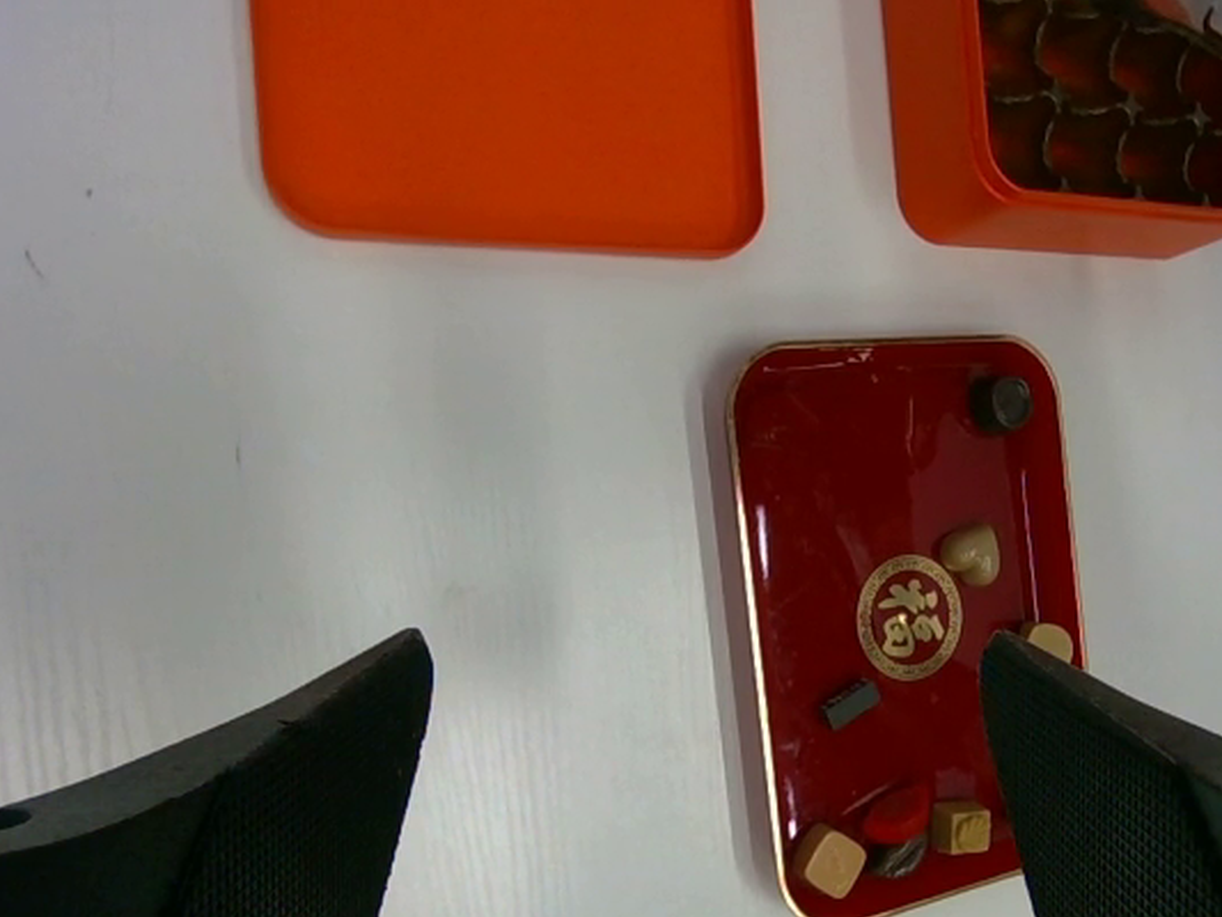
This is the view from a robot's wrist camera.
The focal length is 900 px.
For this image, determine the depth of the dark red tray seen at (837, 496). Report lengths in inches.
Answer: 15.2 inches
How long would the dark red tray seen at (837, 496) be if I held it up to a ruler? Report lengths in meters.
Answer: 0.240 meters
